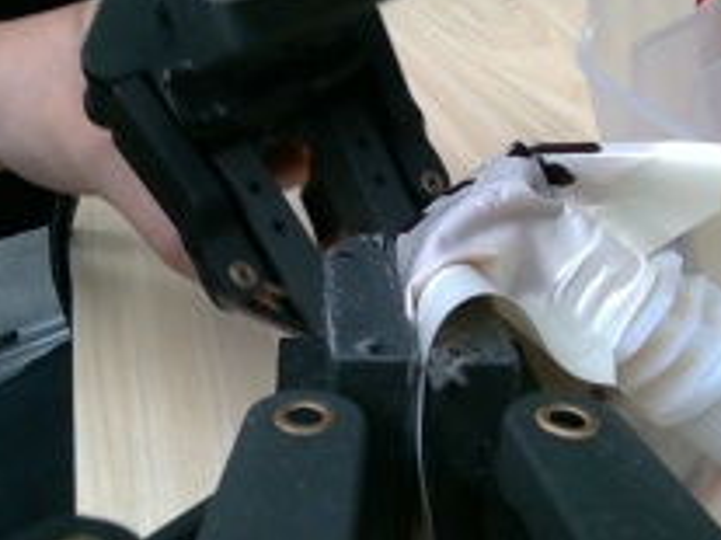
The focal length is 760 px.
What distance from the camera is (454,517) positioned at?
7.9 centimetres

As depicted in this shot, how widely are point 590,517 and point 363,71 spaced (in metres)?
0.148

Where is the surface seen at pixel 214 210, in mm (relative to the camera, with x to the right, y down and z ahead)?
(-32, -13, 164)

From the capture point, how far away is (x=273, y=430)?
0.068 metres

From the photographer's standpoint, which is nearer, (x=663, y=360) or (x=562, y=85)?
(x=663, y=360)

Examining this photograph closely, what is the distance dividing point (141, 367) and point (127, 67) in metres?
0.151

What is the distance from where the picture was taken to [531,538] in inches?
2.73

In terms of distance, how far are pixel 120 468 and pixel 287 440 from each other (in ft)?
0.690

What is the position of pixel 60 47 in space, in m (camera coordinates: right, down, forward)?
(-0.086, -0.064, 0.210)

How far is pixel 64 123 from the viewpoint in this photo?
0.205 meters

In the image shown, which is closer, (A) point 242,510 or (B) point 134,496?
(A) point 242,510

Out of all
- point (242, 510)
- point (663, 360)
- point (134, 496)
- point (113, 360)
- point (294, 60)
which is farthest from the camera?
point (113, 360)

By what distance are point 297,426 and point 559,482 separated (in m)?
0.023

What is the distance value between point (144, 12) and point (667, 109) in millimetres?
170

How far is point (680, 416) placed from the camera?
0.113 meters

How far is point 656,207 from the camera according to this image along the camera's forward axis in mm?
120

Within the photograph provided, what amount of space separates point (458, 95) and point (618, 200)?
25.2 centimetres

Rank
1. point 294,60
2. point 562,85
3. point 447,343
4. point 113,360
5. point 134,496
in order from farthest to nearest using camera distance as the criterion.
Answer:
point 562,85, point 113,360, point 134,496, point 294,60, point 447,343

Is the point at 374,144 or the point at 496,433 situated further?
the point at 374,144

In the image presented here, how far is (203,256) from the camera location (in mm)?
164

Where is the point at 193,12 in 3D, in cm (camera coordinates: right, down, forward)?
(-3.6, -5.5, 15.7)

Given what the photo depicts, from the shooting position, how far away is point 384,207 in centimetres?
18.2

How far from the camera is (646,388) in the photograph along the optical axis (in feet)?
0.360
